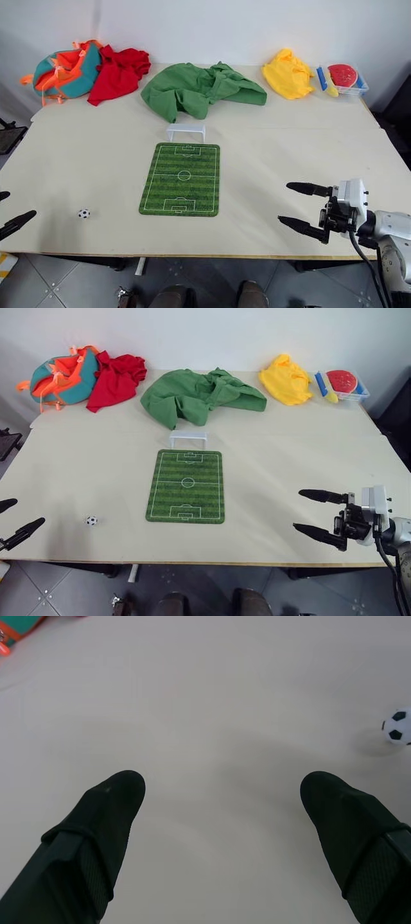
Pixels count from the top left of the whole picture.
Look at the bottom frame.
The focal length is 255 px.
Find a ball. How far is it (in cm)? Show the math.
Pixel: (398, 727)
Edges: (395, 711), (395, 744)
Size in pixels = 744 - 711 = 33 px
Real size ~ 2.0 cm
Distance = focal length * real size / size in pixels = 255 * 2.0 / 33 = 15.5 cm
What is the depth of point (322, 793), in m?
0.088
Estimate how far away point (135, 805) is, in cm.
9.6
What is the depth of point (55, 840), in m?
0.061
